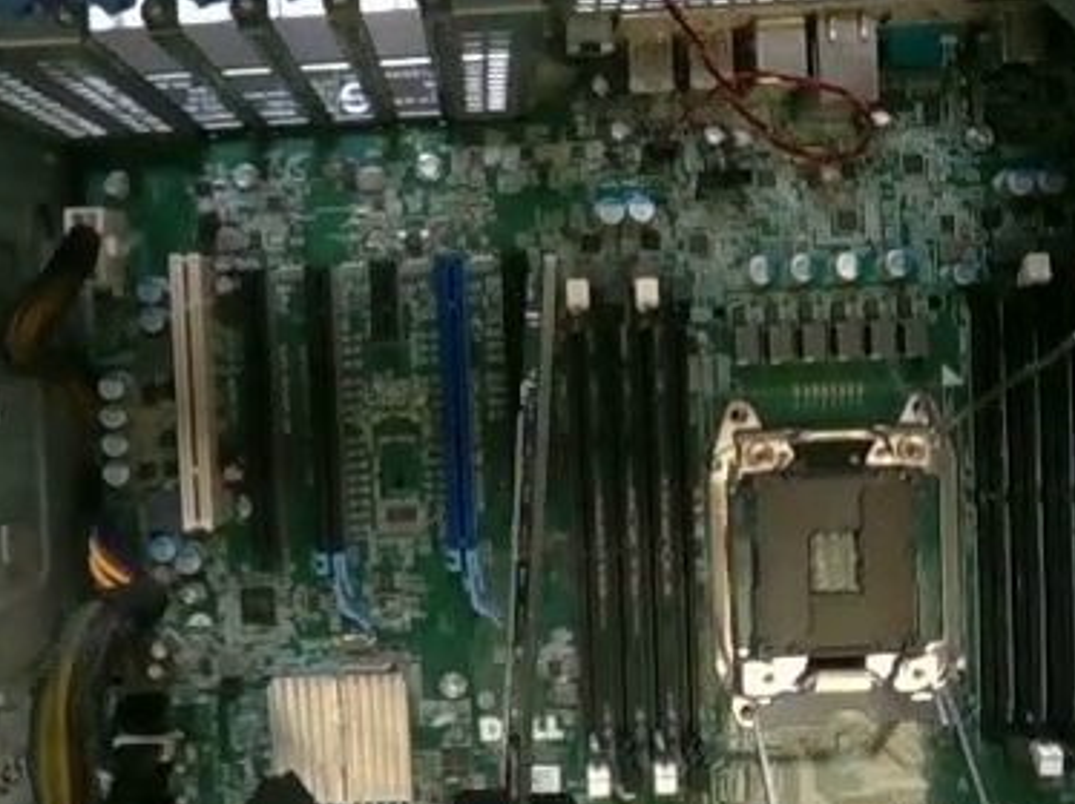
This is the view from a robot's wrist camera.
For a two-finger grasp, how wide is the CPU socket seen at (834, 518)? A grasp on the CPU socket seen at (834, 518) requires a jaw opening of about 7.7 cm.
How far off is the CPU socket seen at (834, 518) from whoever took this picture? The CPU socket seen at (834, 518) sits 35.5 cm from the camera.
